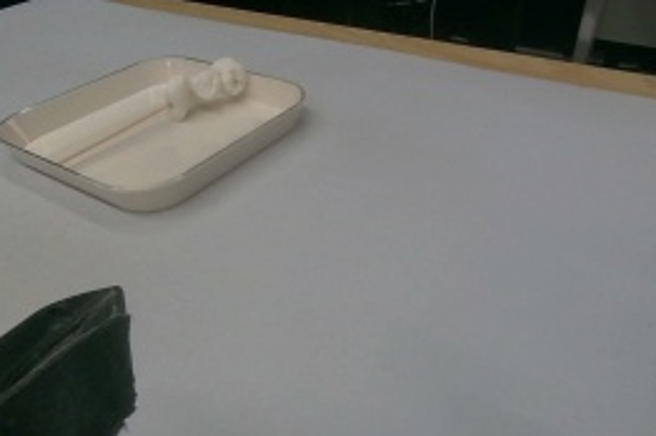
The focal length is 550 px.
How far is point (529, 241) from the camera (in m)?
0.256
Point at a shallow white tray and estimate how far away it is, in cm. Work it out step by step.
Location: (96, 136)
Edge pixels: (50, 176), (284, 82)
Apparent size = sqrt((284 - 50)**2 + (176 - 82)**2) = 252 px
Actual size ~ 15.5 cm
Depth = focal length * actual size / apparent size = 550 * 15.5 / 252 = 33.8 cm
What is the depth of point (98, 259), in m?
0.257
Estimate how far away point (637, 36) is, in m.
1.477
